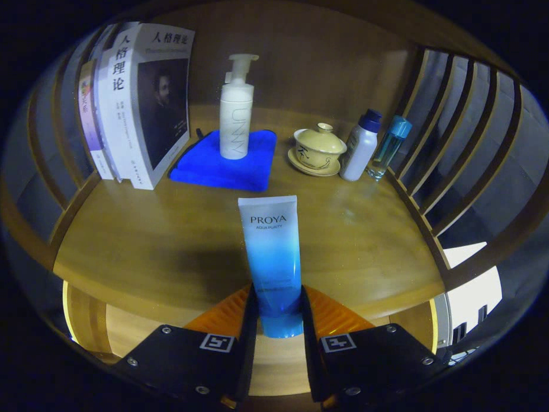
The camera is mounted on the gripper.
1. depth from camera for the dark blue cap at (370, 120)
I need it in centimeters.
The depth is 21.9 centimeters.
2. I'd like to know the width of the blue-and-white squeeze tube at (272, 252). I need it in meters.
It measures about 0.033 meters.
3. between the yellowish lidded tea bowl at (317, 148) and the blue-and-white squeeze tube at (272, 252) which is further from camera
The yellowish lidded tea bowl, I'd say.
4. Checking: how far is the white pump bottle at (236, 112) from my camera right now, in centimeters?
The white pump bottle at (236, 112) sits about 21.3 centimeters away.
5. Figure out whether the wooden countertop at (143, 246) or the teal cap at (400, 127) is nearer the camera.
Looks like the wooden countertop.
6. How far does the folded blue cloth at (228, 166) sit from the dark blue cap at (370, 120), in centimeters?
It's about 20.8 centimeters.
